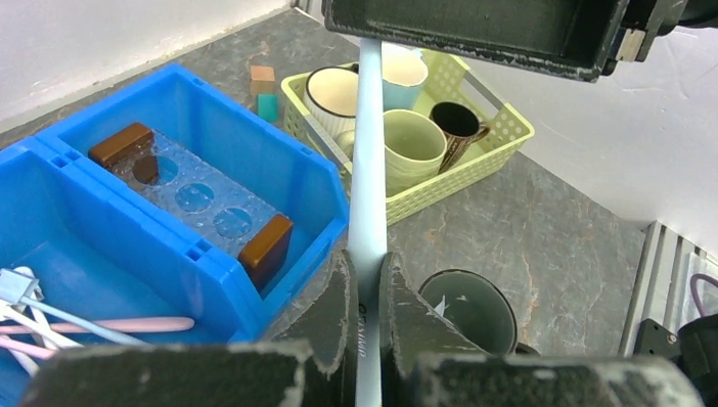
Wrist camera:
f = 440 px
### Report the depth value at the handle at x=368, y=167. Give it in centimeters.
14.1 centimeters.

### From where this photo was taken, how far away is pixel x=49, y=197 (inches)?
15.7 inches.

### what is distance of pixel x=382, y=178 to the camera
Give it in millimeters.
139 millimeters.

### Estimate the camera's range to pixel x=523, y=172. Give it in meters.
0.678 meters.

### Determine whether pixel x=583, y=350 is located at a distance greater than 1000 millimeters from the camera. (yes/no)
No.

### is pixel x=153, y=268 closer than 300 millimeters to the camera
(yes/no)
No.

